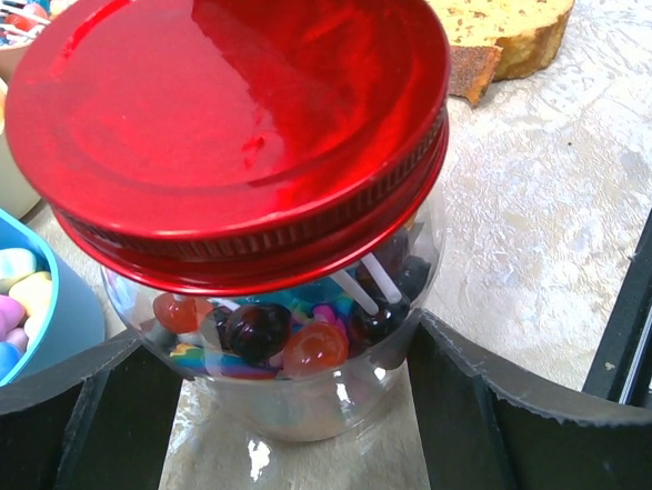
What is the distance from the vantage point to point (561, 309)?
0.573 feet

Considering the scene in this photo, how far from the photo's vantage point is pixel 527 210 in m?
0.202

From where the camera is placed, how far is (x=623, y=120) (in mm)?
230

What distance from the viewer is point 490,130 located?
0.230m

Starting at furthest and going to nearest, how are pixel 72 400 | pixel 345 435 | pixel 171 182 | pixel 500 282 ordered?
pixel 500 282 → pixel 345 435 → pixel 72 400 → pixel 171 182

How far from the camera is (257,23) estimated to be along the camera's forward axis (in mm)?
67

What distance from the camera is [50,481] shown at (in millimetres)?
68

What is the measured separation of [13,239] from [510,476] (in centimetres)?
19.3

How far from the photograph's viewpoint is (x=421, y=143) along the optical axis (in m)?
0.057

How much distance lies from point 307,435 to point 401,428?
0.121ft

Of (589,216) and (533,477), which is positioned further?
(589,216)

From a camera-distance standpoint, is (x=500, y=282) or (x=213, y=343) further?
(x=500, y=282)

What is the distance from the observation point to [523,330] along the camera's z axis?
170mm

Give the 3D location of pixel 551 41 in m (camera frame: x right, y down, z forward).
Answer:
(0.128, -0.116, 0.245)

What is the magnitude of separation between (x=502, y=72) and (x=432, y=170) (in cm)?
21.6

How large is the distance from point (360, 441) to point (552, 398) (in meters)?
0.092

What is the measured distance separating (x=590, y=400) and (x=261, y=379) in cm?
5.8

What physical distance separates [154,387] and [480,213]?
156mm

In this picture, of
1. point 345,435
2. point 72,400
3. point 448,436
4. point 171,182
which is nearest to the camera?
point 171,182

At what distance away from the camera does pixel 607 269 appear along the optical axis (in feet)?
0.600

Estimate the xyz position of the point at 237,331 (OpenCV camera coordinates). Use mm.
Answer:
(-15, 15, 74)

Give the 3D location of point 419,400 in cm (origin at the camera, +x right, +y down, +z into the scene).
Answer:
(2.8, 4.6, 12.9)

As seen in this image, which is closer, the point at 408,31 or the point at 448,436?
the point at 408,31
